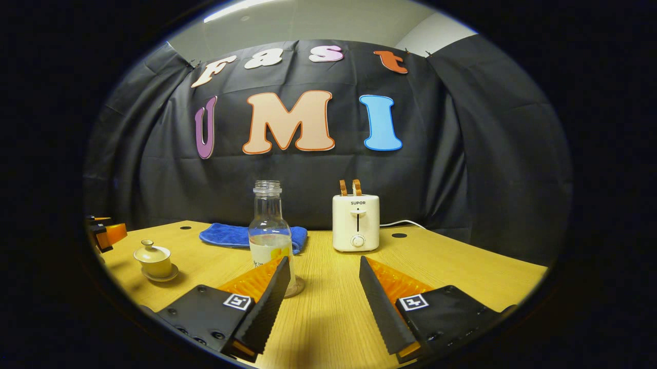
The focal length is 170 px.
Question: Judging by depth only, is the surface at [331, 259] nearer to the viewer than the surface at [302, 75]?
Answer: yep

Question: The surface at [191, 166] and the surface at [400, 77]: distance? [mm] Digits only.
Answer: 1113

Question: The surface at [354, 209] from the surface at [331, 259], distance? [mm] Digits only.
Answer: 138

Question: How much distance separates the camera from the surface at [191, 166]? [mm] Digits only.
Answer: 554

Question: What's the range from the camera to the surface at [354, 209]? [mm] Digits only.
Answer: 359

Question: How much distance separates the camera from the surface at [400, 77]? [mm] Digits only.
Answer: 584

